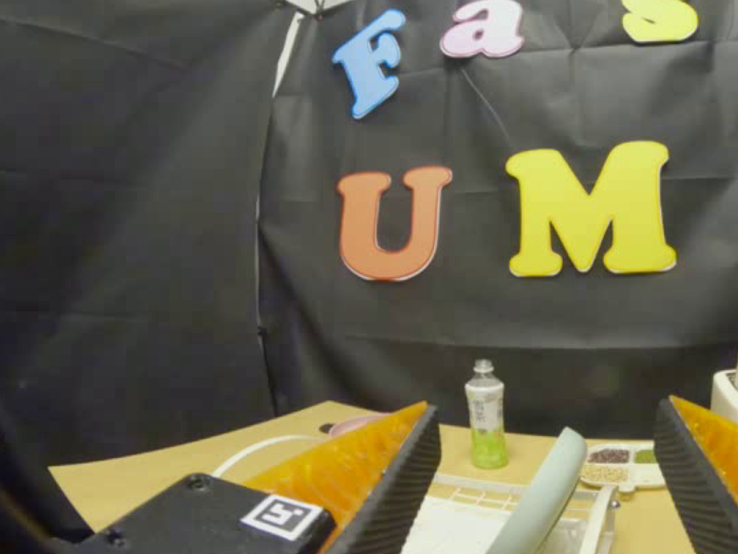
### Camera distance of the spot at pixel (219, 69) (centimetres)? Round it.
111 cm.

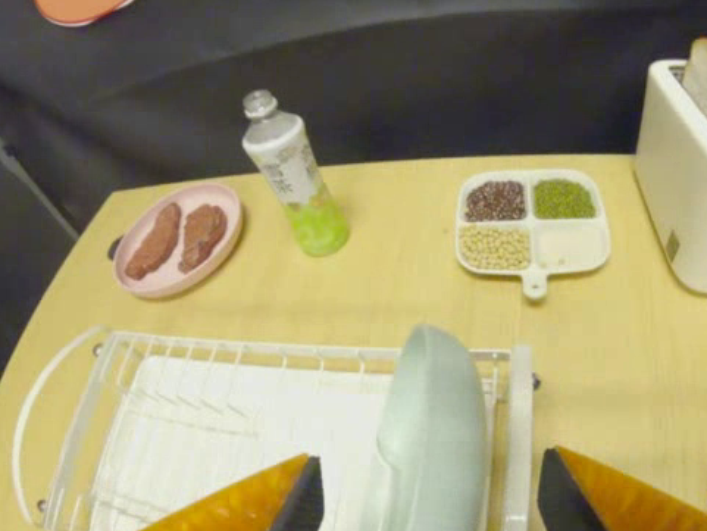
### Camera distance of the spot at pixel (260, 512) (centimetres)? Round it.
11 cm.

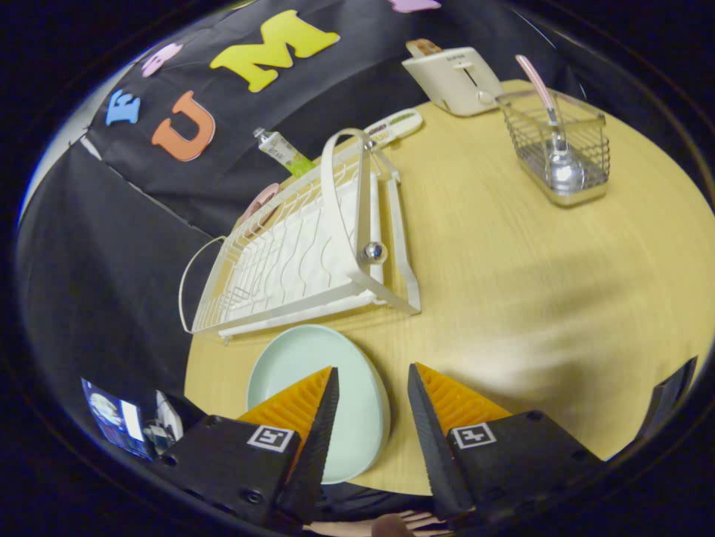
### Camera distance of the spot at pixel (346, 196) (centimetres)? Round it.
35 cm.

